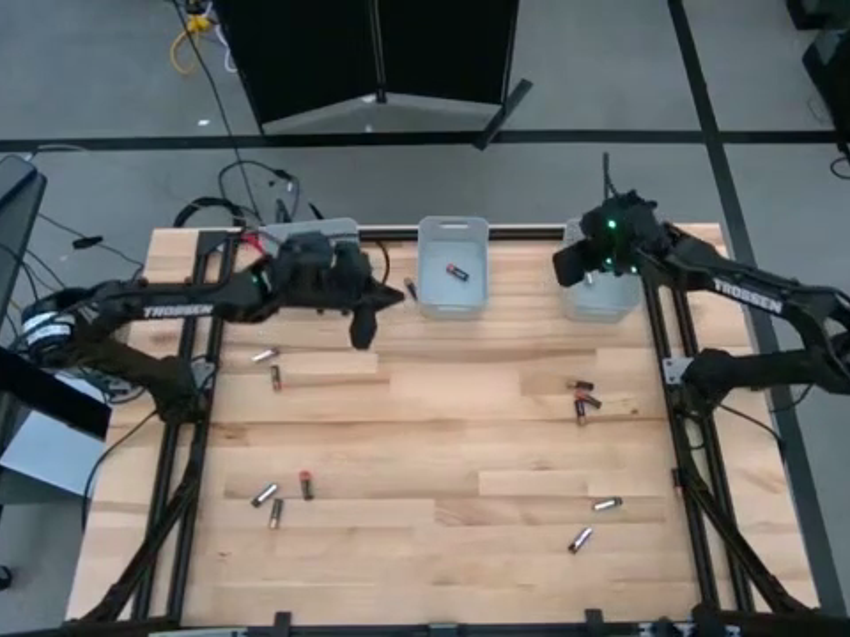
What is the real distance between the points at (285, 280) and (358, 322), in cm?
12.2
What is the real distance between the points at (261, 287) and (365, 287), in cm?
17.5
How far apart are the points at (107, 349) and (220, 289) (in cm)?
16.9
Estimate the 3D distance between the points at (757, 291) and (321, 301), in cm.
60.4
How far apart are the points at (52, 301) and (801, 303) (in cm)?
91.9
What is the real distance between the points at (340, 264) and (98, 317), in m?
0.333
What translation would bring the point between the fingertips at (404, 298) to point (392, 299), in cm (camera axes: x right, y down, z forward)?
-1.9, 0.4, -2.4
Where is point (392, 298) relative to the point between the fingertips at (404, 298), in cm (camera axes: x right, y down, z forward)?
-1.9, 0.1, -2.6
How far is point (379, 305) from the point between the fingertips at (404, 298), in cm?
4.8
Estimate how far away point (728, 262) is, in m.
0.770
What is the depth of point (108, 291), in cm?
69.0
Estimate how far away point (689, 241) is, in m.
0.809
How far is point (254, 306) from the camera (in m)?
0.801
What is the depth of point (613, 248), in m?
0.908
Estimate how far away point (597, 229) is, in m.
0.911
